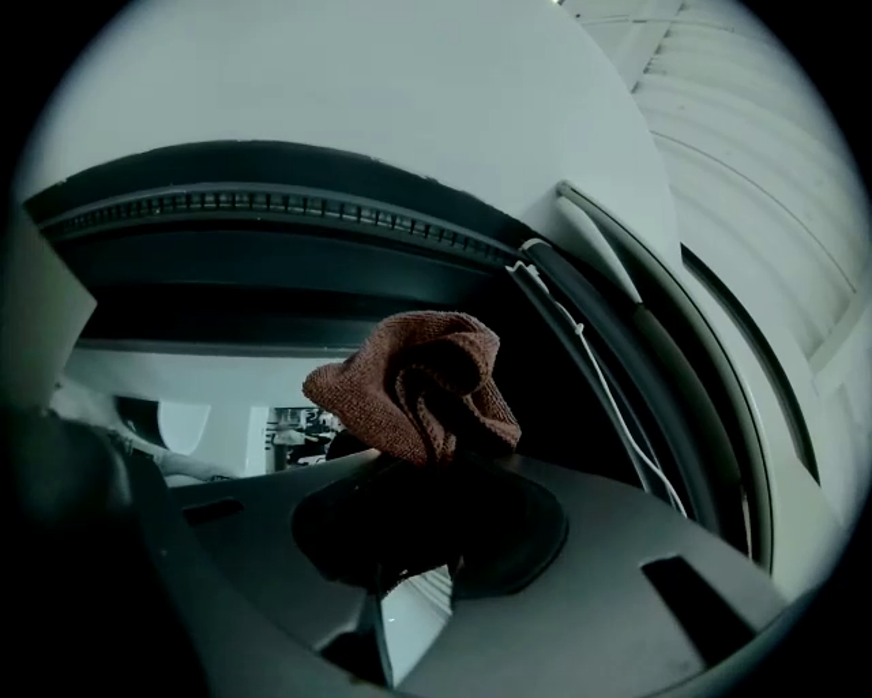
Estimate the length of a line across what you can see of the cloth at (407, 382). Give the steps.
Physical size ~ 7.2 cm
Opposite edges: (397, 314), (420, 465)
Size in pixels = sqrt((420 - 397)**2 + (465 - 314)**2) = 153 px
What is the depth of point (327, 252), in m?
0.160
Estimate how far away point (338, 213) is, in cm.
13.9
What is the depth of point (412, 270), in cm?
20.0
